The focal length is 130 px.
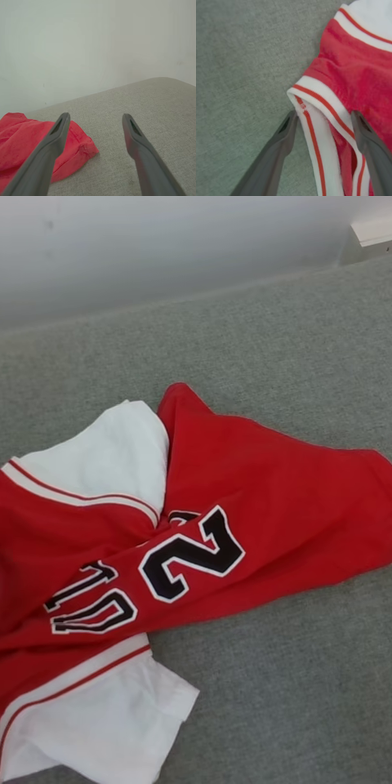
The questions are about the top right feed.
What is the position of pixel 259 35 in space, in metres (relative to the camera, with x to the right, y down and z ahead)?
(-0.026, -0.047, 0.107)

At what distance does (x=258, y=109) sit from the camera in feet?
0.339

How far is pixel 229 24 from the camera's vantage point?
106 mm

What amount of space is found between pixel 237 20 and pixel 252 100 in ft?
0.200

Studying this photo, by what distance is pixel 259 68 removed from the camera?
0.345 feet

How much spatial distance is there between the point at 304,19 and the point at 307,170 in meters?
0.122

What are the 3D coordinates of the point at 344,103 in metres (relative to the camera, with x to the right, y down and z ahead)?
(0.040, 0.005, 0.102)

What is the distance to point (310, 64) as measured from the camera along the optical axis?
108 millimetres

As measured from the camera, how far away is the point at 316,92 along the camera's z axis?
4.02 inches

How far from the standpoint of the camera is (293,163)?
0.341ft

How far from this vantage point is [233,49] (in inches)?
4.14

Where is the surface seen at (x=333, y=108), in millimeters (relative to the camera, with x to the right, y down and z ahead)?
(30, 9, 100)

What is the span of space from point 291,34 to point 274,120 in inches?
2.70

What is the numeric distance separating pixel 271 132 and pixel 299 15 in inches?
3.81

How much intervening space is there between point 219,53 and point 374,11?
0.131 m

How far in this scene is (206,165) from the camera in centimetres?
9.9

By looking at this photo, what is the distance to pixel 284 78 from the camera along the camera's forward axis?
4.17 inches

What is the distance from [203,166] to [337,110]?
99 millimetres
